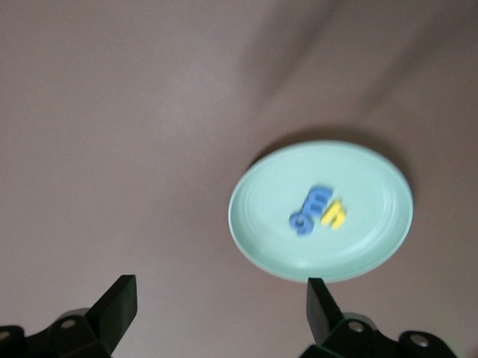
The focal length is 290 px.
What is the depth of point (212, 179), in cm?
34.1
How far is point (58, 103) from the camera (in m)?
0.31
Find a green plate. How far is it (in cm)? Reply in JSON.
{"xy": [370, 190], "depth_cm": 31.6}
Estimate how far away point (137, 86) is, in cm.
29.1
